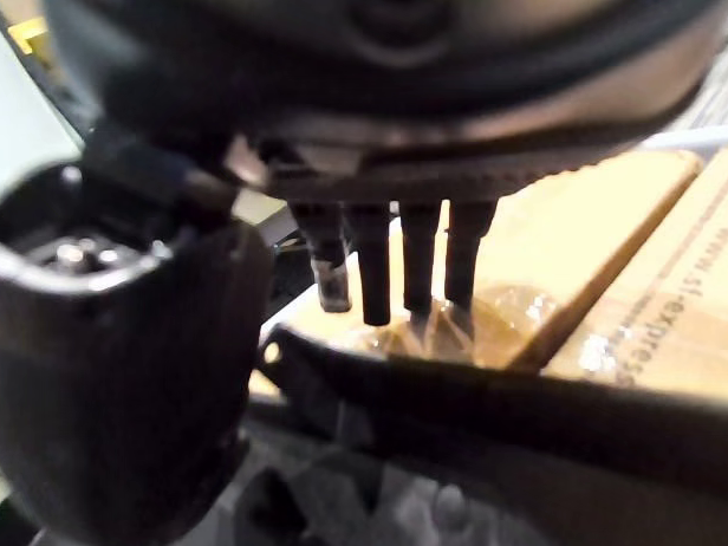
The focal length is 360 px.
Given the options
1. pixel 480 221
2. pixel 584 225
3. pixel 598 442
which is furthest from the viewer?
pixel 584 225

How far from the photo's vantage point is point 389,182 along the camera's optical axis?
0.066 metres

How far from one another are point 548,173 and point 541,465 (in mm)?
62

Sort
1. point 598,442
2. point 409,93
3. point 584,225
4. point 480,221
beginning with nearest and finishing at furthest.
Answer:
1. point 409,93
2. point 598,442
3. point 480,221
4. point 584,225

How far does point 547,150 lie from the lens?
0.194ft

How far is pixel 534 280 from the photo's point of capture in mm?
125

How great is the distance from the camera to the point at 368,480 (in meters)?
0.073

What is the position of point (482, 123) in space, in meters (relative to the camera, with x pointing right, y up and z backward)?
(0.018, 0.022, -0.054)

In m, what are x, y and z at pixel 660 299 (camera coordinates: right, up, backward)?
(0.092, -0.008, -0.110)

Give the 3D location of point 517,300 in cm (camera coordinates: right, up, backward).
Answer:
(5.1, -0.9, -11.8)

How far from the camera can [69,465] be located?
4.8cm

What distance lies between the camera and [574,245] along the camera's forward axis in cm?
13.5

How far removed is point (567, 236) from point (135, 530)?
153 millimetres

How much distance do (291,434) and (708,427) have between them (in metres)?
0.087

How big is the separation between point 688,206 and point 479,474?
13.2 centimetres

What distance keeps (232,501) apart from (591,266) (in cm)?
12.7

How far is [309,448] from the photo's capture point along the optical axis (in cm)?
8.2

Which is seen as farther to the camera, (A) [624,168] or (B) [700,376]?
(A) [624,168]

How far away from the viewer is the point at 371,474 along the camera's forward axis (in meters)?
0.073

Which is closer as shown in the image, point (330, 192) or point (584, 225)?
point (330, 192)

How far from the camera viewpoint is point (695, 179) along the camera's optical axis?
0.145m

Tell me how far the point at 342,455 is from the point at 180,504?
3.2 centimetres

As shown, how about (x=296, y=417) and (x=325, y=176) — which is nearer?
(x=325, y=176)
